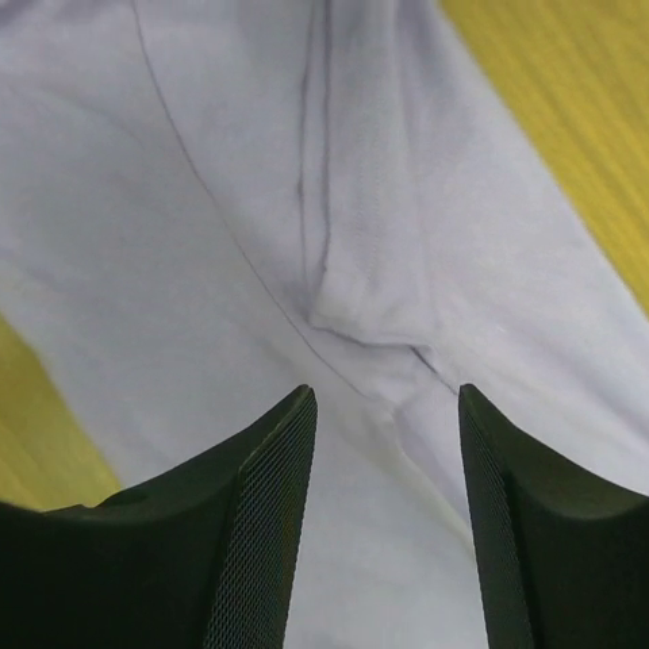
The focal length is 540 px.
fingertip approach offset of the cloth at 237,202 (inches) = 4
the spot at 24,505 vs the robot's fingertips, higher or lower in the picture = lower
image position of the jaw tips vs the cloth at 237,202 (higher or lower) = lower
